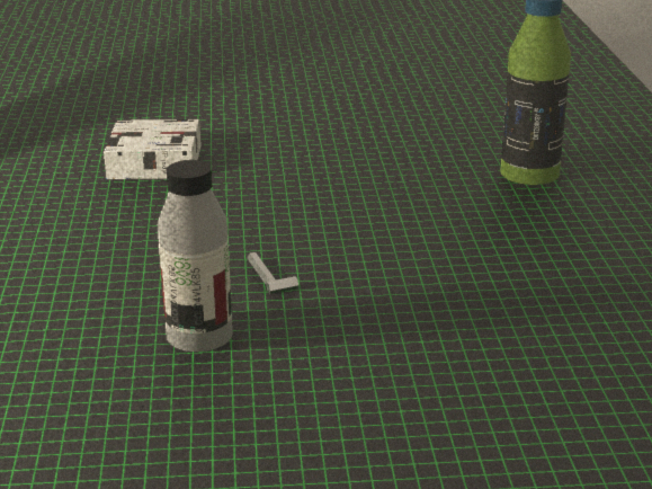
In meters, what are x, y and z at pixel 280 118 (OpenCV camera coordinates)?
(-0.046, -0.129, 1.194)

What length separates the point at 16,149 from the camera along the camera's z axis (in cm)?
113.0

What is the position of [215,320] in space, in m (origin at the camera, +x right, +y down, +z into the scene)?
(-0.076, 0.052, 0.801)

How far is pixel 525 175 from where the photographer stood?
104.5cm

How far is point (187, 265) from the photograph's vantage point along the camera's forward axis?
77.5 centimetres

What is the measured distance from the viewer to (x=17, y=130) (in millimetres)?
1175

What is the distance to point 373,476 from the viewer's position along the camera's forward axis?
0.688 meters

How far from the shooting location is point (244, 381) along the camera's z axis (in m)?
0.775

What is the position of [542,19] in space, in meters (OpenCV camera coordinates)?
(0.182, -0.189, 0.991)

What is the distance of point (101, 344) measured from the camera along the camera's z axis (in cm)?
81.6

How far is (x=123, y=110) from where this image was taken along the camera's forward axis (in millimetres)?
1219

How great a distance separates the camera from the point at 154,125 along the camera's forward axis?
3.624ft
